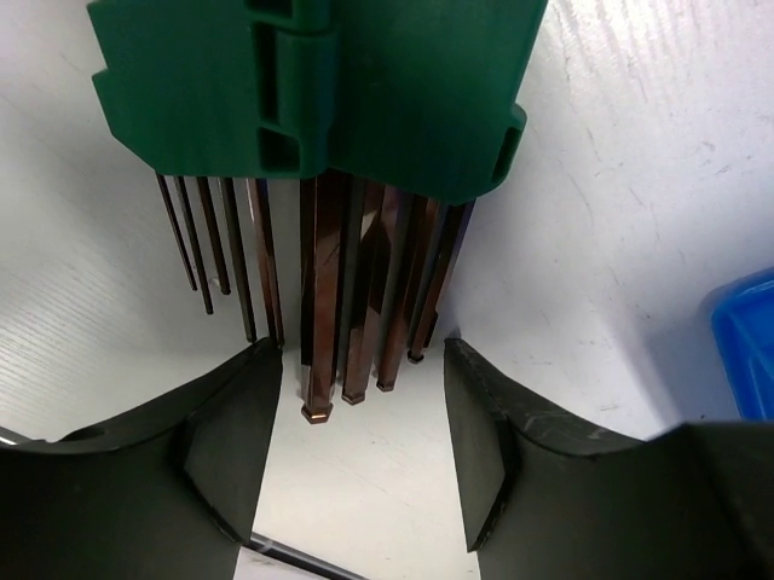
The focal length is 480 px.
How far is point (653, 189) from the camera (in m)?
0.109
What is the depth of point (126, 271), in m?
0.130
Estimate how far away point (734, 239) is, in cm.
11.9
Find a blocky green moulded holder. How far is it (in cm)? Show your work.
Location: (399, 85)
Edges: (100, 101), (513, 101)
Span in the image = 513 - 100 = 413 px
Real span ≈ 7.5 cm
Depth = focal length · real span / span in the image = 480 · 7.5 / 413 = 8.7 cm
